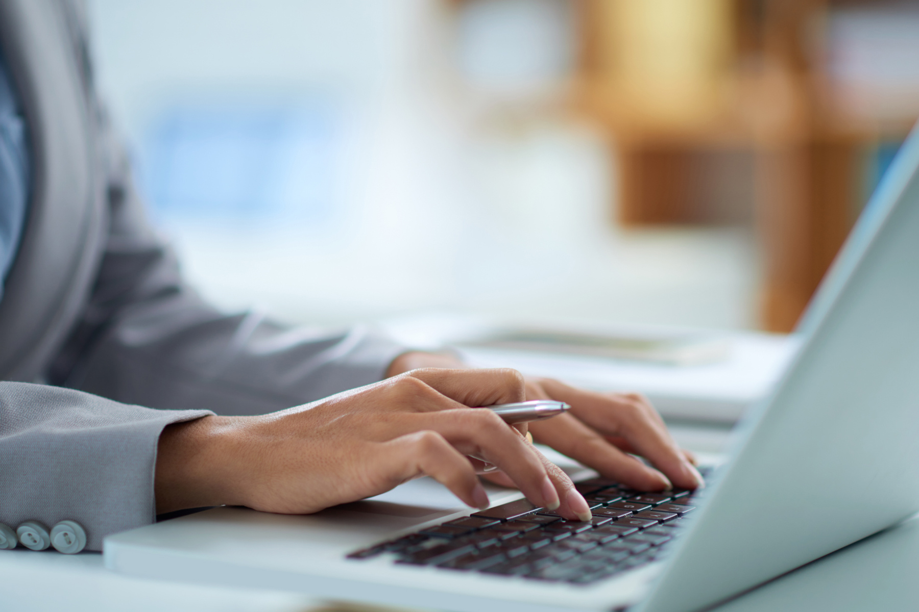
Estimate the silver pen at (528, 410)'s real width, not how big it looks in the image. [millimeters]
10 mm.
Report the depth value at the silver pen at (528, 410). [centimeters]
74.7 cm.
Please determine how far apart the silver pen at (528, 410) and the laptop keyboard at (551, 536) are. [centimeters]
8.2 cm.
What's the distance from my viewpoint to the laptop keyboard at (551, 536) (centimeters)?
69.0 cm.
